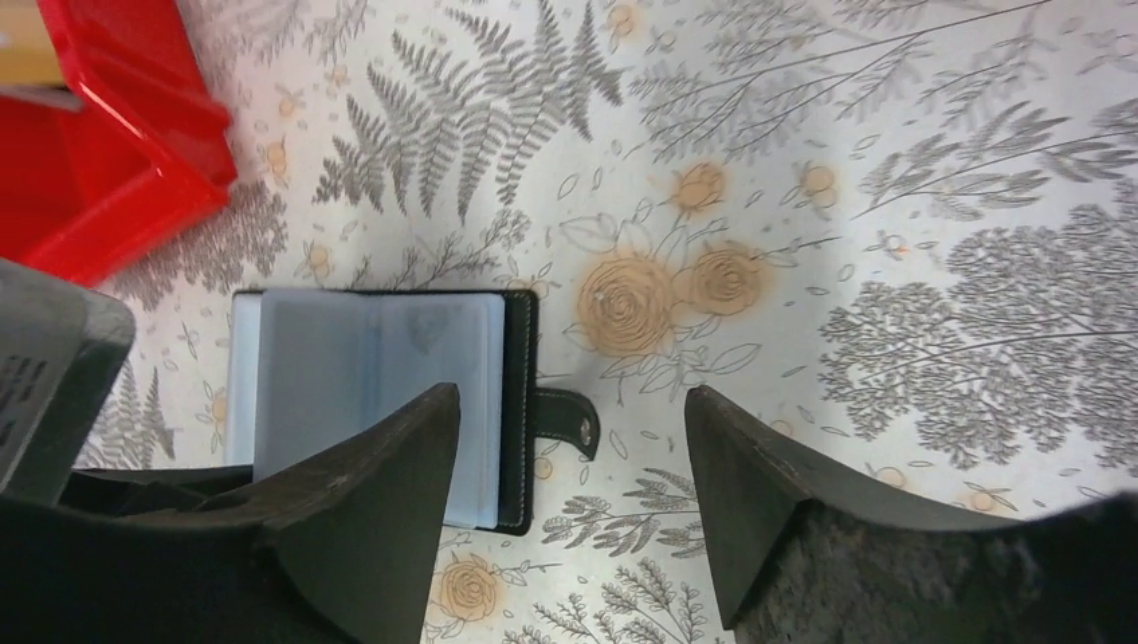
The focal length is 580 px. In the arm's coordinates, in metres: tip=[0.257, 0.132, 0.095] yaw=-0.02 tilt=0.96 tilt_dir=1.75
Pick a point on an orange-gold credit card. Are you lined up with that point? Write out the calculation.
Orange-gold credit card: pixel (30, 63)
Spot straight below the gripper: (636, 385)
Error right in the image ~ -0.290 m
Error up in the image ~ 0.158 m
Image right, in the arm's axes = (cos(yaw), sin(yaw)) = (cos(-0.02), sin(-0.02)) = (1.000, -0.020)
Image up, in the arm's axes = (-sin(yaw), cos(yaw)) = (0.020, 1.000)
Move = error right * image right + error up * image up = -0.290 * (1.000, -0.020) + 0.158 * (0.020, 1.000) = (-0.287, 0.164) m
New position = tip + move = (0.257, 0.132) + (-0.287, 0.164) = (-0.030, 0.296) m
Distance to move = sqrt((-0.287)**2 + 0.164**2) = 0.331 m
Lined up (within 0.02 m)? 0.331 >= 0.02, so no
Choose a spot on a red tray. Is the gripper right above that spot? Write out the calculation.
Red tray: pixel (116, 168)
Spot straight below the gripper: (636, 385)
Error right in the image ~ -0.286 m
Error up in the image ~ 0.118 m
Image right, in the arm's axes = (cos(yaw), sin(yaw)) = (cos(-0.02), sin(-0.02)) = (1.000, -0.020)
Image up, in the arm's axes = (-sin(yaw), cos(yaw)) = (0.020, 1.000)
Move = error right * image right + error up * image up = -0.286 * (1.000, -0.020) + 0.118 * (0.020, 1.000) = (-0.284, 0.124) m
New position = tip + move = (0.257, 0.132) + (-0.284, 0.124) = (-0.027, 0.256) m
Distance to move = sqrt((-0.284)**2 + 0.124**2) = 0.310 m
Lined up (within 0.02 m)? 0.310 >= 0.02, so no
